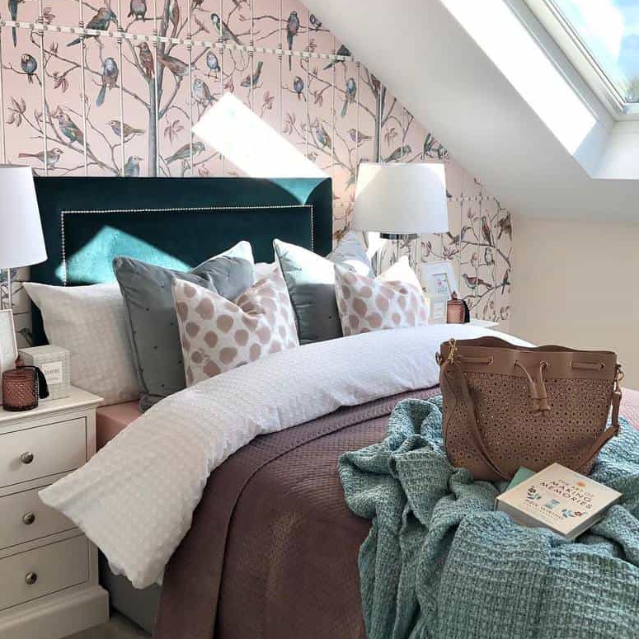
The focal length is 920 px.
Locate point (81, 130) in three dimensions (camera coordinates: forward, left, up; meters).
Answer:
(2.91, 0.76, 0.60)

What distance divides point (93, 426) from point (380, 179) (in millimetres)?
1530

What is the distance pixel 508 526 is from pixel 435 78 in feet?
8.08

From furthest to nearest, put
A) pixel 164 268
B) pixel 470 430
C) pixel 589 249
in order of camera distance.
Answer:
pixel 589 249
pixel 164 268
pixel 470 430

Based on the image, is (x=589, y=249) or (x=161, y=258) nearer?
(x=161, y=258)

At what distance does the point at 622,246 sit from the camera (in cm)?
410

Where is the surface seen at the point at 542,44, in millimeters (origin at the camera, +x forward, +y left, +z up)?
(3611, -859, 1060)

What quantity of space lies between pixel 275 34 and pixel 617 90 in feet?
4.60

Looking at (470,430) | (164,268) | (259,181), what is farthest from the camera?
(259,181)

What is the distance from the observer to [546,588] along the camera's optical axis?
1.48 meters

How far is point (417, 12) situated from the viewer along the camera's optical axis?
3.35m

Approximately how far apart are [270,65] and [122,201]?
0.87 metres

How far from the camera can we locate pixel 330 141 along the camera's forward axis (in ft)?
12.2

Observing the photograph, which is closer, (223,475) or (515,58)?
(223,475)

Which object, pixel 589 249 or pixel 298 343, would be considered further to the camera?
pixel 589 249

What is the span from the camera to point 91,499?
2.13 metres

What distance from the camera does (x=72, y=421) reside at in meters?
2.48

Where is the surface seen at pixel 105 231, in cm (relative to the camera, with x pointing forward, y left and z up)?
(293, 68, 28)

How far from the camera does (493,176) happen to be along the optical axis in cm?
423

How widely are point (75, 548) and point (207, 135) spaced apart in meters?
1.52

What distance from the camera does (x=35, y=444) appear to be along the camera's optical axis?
241 cm

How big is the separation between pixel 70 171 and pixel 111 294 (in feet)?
1.44

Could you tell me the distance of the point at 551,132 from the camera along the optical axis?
366 cm
